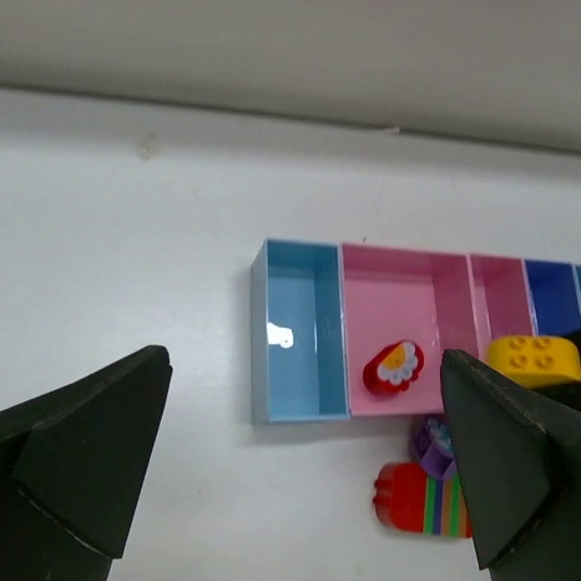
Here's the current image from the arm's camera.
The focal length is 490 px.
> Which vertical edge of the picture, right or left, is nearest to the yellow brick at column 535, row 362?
Right.
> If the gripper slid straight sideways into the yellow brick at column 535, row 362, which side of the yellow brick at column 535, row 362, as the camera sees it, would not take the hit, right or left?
Right.
